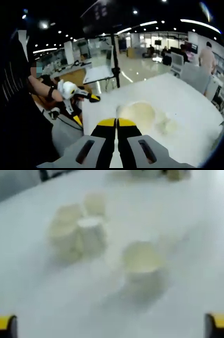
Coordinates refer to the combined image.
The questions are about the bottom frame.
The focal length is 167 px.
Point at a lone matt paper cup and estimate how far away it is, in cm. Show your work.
Position in the image: (143, 264)
Edges: (123, 266), (163, 266)
Size in pixels = 163 - 123 = 40 px
Physical size ≈ 5.8 cm
Distance = focal length · physical size / size in pixels = 167 · 5.8 / 40 = 24.2 cm
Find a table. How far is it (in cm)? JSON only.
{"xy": [74, 319], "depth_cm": 26.4}
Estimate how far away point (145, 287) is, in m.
0.257
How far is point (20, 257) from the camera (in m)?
0.421
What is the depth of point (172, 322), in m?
0.236
